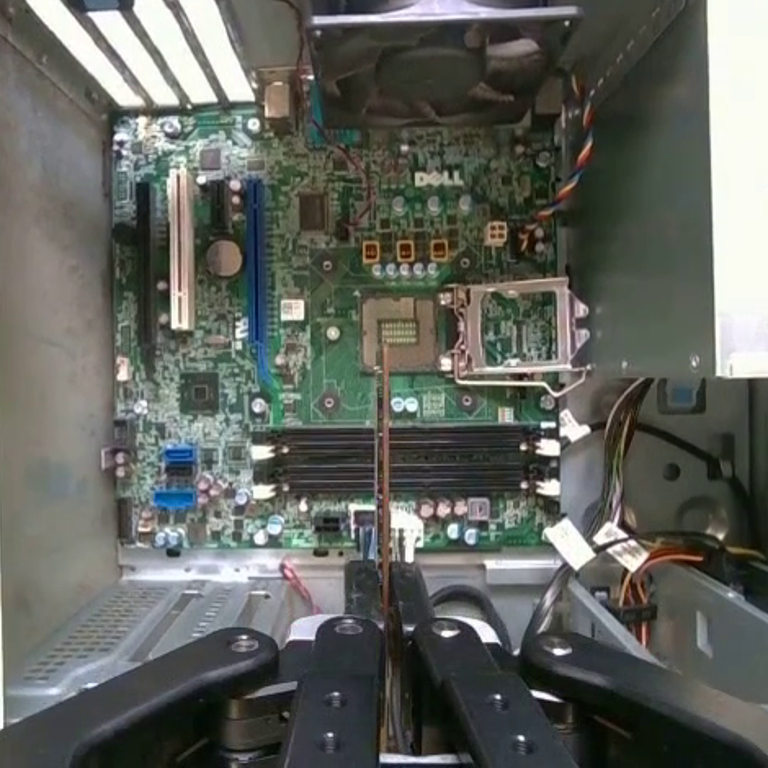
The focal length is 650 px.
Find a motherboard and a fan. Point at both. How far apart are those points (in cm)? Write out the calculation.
Motherboard: pixel (288, 252), depth: about 35.5 cm
Fan: pixel (432, 58), depth: about 24.0 cm
Gap in the image plane: about 8.0 cm
Depth gap = 35.5 - 24.0 = 11.5 cm
Distance = sqrt(gap in the image plane^2 + depth gap^2) = sqrt(8.0^2 + 11.5^2) = 14.0 cm
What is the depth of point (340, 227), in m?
0.35
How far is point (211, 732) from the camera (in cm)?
10.3
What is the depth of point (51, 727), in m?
0.09
